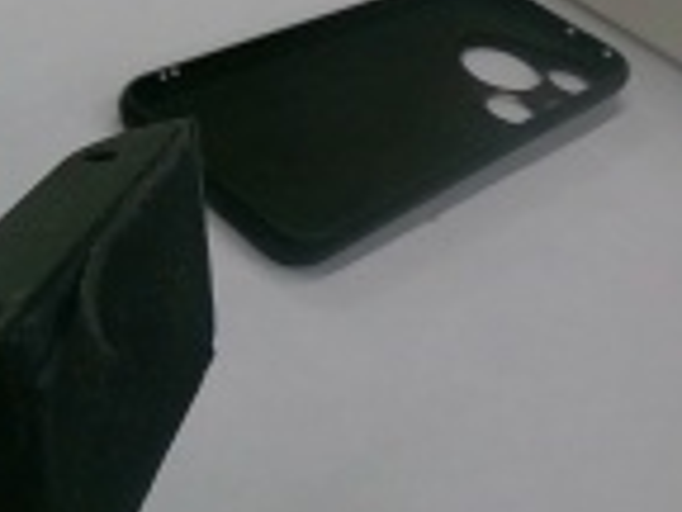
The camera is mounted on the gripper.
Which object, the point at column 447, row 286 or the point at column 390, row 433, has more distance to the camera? the point at column 447, row 286
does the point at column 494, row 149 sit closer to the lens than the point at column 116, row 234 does no
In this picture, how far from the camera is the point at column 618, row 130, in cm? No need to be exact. 34 centimetres
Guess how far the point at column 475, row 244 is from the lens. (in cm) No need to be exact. 28 centimetres
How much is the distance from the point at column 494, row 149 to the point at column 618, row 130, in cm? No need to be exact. 6 centimetres
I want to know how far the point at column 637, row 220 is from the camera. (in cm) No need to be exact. 30 centimetres
